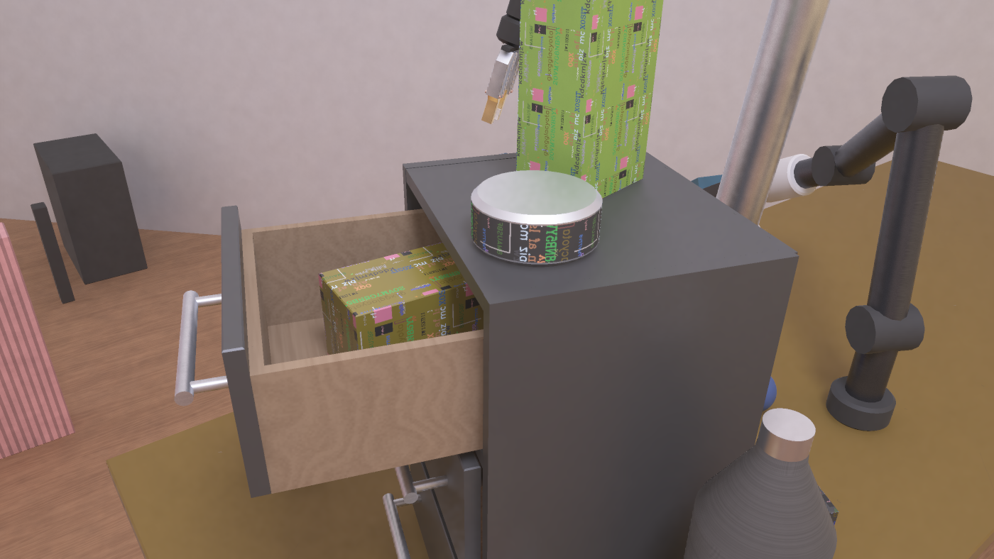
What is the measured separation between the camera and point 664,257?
0.473 meters

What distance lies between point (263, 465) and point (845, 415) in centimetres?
73.8

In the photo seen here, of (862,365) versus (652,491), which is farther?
(862,365)

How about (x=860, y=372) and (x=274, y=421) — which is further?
(x=860, y=372)

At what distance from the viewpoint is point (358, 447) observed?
461 millimetres

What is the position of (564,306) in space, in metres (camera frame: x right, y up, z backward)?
(0.040, -0.016, -0.435)

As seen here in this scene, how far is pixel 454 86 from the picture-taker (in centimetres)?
297.3

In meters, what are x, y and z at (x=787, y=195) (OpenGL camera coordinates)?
(0.446, 0.129, -1.132)

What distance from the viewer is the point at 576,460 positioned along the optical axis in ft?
1.640

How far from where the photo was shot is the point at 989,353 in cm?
106.1

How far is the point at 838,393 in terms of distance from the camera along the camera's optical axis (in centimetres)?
91.8

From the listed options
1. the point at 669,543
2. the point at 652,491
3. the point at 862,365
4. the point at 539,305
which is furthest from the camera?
the point at 862,365

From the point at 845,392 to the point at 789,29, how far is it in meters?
0.445

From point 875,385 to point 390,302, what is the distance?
663 mm

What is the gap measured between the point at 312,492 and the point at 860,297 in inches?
35.73

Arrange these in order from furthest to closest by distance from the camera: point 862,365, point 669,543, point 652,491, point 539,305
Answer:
point 862,365 > point 669,543 > point 652,491 > point 539,305

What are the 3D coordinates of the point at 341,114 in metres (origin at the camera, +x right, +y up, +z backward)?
(-0.655, 0.694, -3.100)

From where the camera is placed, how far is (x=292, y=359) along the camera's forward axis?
22.69 inches

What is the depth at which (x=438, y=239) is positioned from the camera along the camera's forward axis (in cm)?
63.0

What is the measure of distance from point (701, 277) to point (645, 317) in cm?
4.3

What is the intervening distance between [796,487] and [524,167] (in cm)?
28.7

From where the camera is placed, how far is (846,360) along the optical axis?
1.041 m
